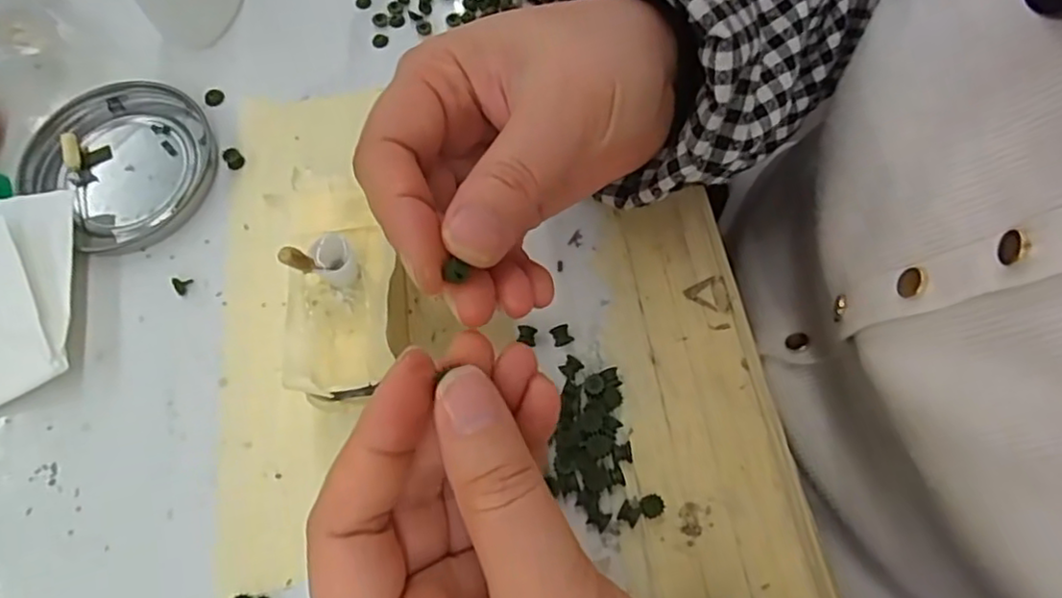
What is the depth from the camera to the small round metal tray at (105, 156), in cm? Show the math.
Opposite edges: (19, 166), (218, 166)
Real span across the view ≈ 8.5 cm
Span in pixels = 218 - 19 = 199 px
Focal length ≈ 660 px
Depth = focal length * real span / span in pixels = 660 * 8.5 / 199 = 28.2 cm
